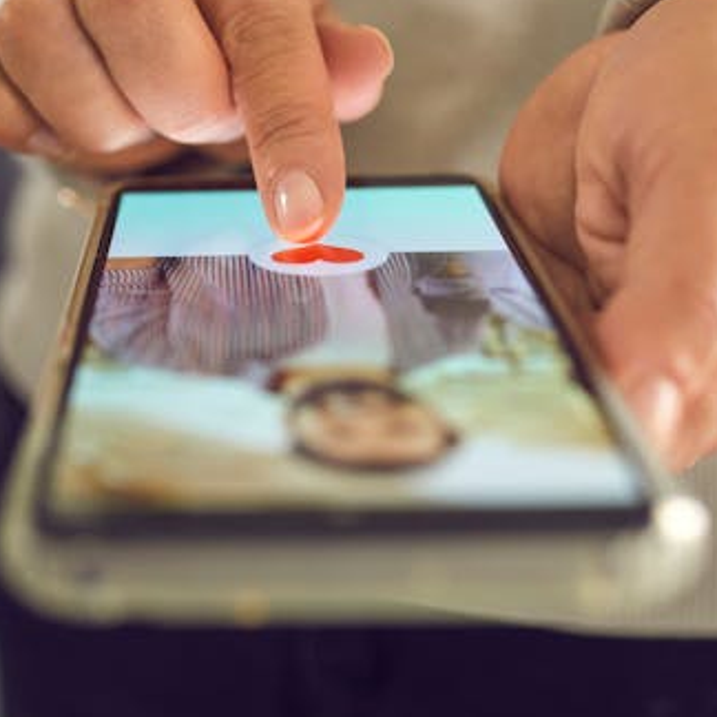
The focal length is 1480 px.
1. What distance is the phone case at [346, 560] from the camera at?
16.0 cm
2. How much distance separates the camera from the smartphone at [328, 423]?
18.1 cm
